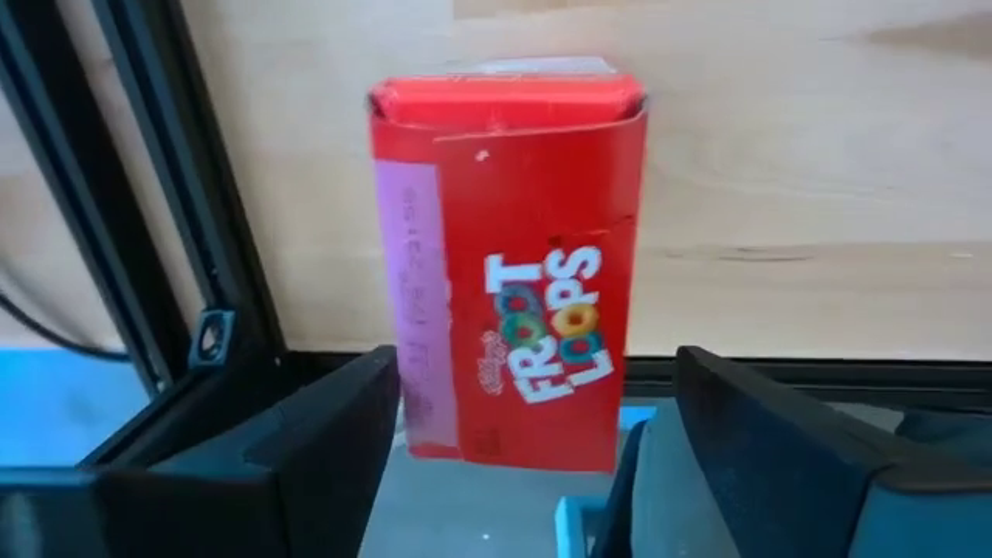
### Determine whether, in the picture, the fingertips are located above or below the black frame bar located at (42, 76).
The fingertips appear below the black frame bar located at (42, 76) in the picture.

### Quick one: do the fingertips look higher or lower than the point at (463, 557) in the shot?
In the shot, the fingertips appear higher than the point at (463, 557).

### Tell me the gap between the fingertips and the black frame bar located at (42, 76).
About 0.227m from the black frame bar located at (42, 76).

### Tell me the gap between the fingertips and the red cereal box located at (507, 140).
About 0.056m from the red cereal box located at (507, 140).

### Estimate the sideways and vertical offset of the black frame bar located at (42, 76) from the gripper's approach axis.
The sideways and vertical offset from the gripper's axis to the black frame bar located at (42, 76) is 0.187m to the left and 0.065m up.

